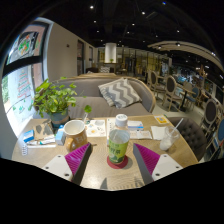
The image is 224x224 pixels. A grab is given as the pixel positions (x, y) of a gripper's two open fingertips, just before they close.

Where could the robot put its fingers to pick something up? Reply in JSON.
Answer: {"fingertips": [[111, 126], [130, 129]]}

